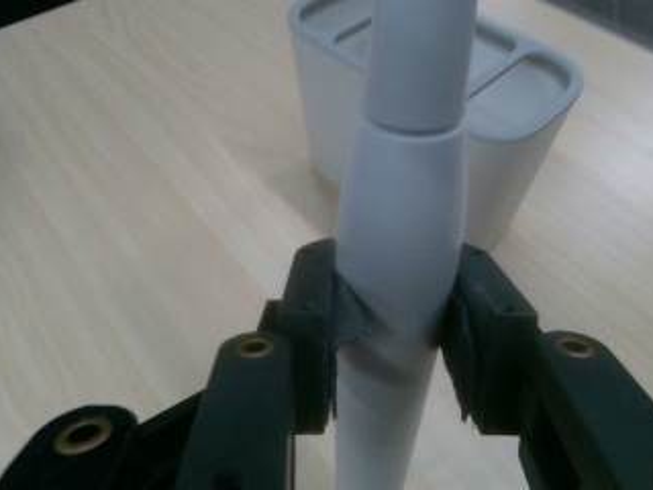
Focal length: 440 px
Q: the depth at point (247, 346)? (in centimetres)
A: Estimated at 7 centimetres.
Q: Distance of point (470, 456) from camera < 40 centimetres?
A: yes
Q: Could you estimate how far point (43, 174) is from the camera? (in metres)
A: It's about 0.34 metres away.
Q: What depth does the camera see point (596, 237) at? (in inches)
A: It's about 11 inches away.
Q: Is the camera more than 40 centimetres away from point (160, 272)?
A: no
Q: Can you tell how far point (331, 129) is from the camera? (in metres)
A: I'd estimate 0.27 metres.
